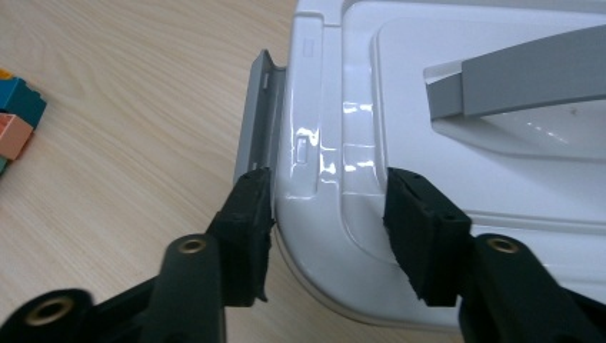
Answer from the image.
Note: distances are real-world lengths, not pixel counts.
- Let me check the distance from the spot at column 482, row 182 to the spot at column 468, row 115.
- roughly 0.029 metres
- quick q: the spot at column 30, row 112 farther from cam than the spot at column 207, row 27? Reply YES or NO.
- NO
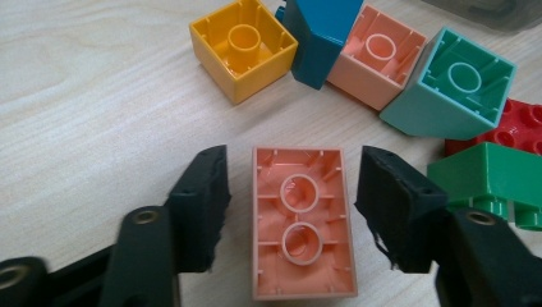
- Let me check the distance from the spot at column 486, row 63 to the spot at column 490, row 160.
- roughly 0.042 metres
